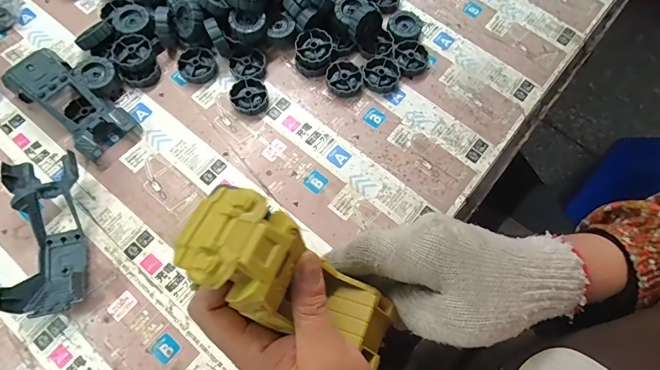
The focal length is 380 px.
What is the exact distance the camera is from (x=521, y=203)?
0.49 meters

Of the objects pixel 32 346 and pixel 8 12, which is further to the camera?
pixel 8 12

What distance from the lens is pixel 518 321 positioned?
8.97 inches

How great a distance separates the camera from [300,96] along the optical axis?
41.7 centimetres

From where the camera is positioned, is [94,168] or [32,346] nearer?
[32,346]

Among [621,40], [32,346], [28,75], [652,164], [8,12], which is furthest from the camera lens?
[621,40]

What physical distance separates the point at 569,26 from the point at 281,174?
37.4 centimetres

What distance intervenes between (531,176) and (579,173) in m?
0.76

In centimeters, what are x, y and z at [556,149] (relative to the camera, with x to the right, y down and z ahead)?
(69.0, -10.9, 114.1)

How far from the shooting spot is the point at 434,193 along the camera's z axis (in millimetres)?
382

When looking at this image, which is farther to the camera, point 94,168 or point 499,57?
point 499,57

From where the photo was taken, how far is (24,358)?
33.4cm

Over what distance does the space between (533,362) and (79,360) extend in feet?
1.20

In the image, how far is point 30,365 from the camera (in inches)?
13.10

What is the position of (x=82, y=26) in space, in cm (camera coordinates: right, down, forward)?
(-27.9, -17.9, 44.7)

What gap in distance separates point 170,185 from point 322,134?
0.526 ft

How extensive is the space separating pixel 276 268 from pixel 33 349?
284 millimetres

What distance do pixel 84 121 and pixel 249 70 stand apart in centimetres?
16.8

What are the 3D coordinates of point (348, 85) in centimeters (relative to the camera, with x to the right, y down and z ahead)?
(2.0, -10.7, 41.2)

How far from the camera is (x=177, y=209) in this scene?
0.37 metres

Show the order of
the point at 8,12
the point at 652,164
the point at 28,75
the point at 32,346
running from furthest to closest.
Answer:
the point at 652,164 → the point at 8,12 → the point at 28,75 → the point at 32,346

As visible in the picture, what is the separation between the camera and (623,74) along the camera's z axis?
1.14 meters

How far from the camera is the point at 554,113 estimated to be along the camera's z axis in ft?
3.80
